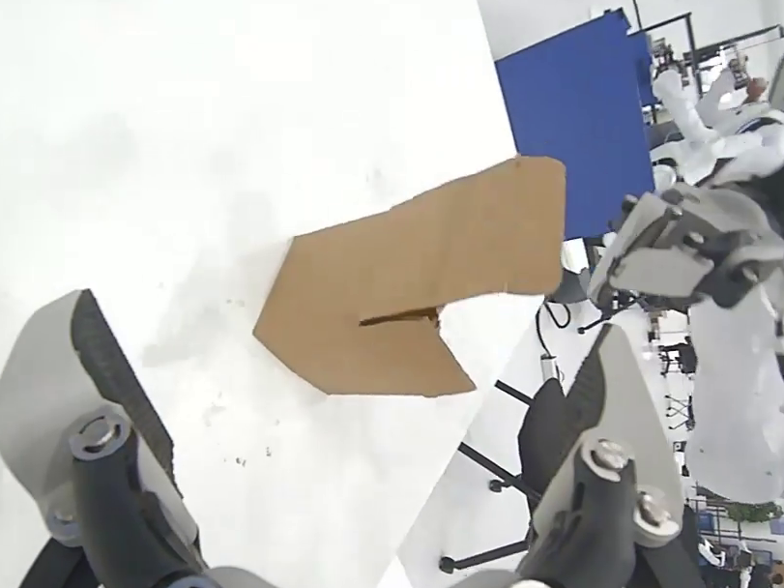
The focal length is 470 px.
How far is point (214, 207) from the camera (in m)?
0.269
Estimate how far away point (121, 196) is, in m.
0.226
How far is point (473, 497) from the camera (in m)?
1.961
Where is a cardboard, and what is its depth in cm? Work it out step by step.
Location: (350, 313)
Edges: (393, 207), (459, 391)
Span in the image = √((459 − 393)² + (391 − 207)²) = 195 px
Actual span ≈ 10.7 cm
Distance from the camera = focal length × actual span / span in the image = 470 × 10.7 / 195 = 25.8 cm
